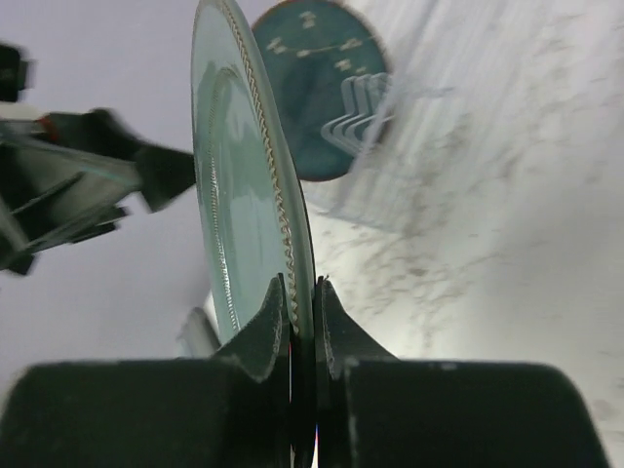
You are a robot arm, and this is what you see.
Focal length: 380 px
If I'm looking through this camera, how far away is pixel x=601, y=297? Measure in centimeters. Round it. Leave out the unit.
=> 27
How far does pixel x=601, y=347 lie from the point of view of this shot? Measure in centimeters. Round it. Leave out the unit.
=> 26
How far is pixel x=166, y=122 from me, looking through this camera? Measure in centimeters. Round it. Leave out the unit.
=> 73
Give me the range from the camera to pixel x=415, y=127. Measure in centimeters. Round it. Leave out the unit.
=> 48
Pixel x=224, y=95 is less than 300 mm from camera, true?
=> Yes.
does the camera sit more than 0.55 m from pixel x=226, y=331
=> No.
